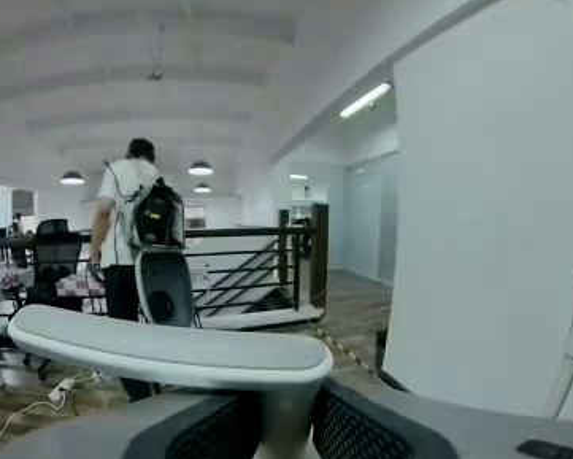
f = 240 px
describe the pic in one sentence A person in a white top with a backpack stands facing away near a dark railing in an open office, with a pale armrest-like object close to the camera.
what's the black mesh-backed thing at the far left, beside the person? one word Chair
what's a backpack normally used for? It's used to carry belongings on your back.
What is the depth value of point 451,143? 3.3 ft
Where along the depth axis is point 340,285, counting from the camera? 12.4 ft
